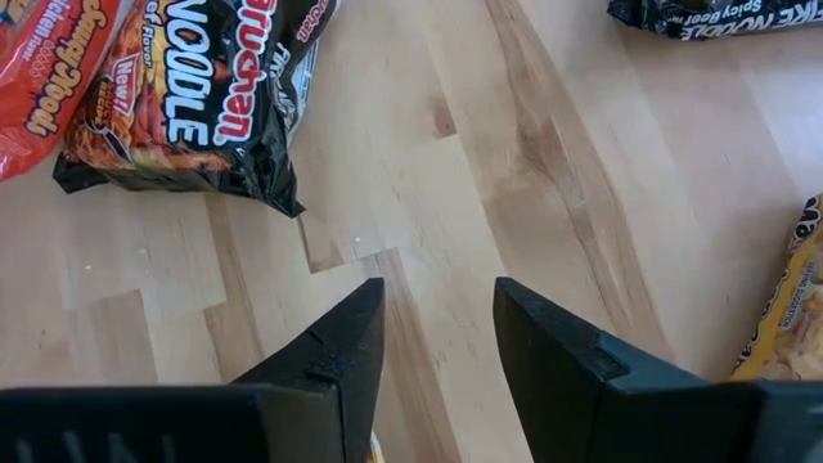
Prompt: Seen from the camera, which direction should I sweep my arm to get from the yellow Maruchan noodle packet at (781, 355) over to the orange Maruchan noodle packet at (55, 31): right or left?
Response: left

Prompt: Shove the orange Maruchan noodle packet at (55, 31) toward the yellow Maruchan noodle packet at (781, 355): does it go right or left in this picture?
Response: right

Prompt: If a waterline drawn on the image rose steadily from its bottom edge, which of the orange Maruchan noodle packet at (55, 31) or the yellow Maruchan noodle packet at (781, 355) would it reach first?
Response: the yellow Maruchan noodle packet

